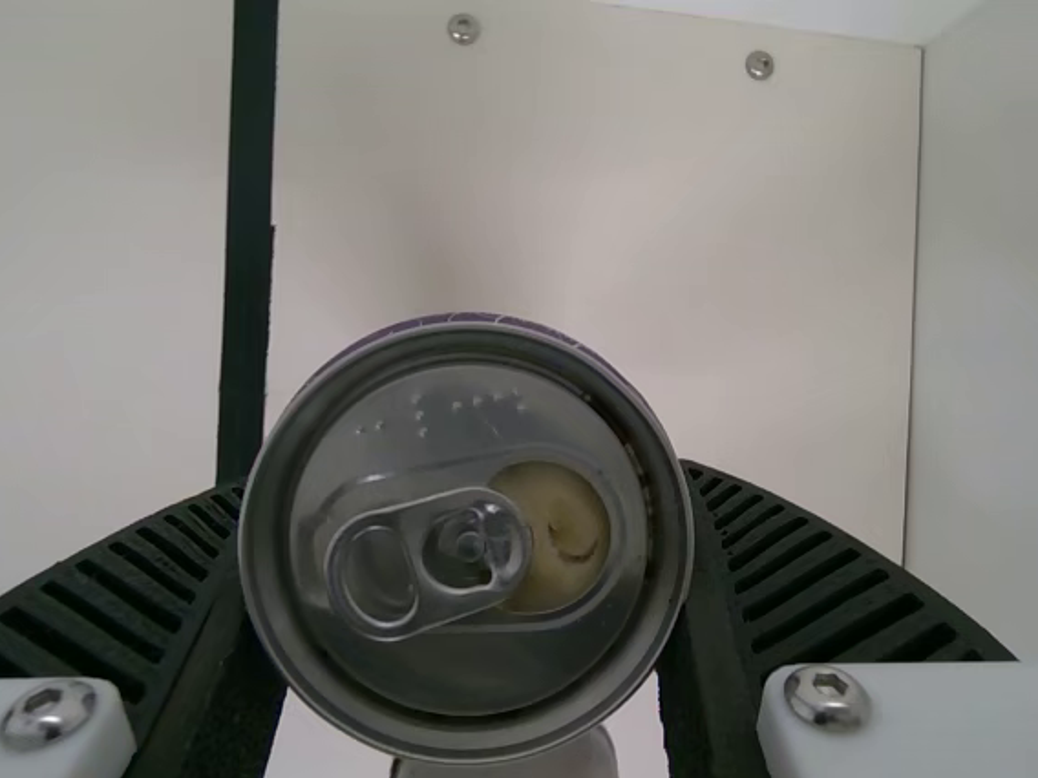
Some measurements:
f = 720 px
### In this image, is the can at (461, 410) narrower than 0.028 m?
1. No
2. Yes
1

### Can you tell how far the can at (461, 410) is from the camera?
1. 0.041 m
2. 0.413 m
3. 0.089 m
4. 0.192 m
3

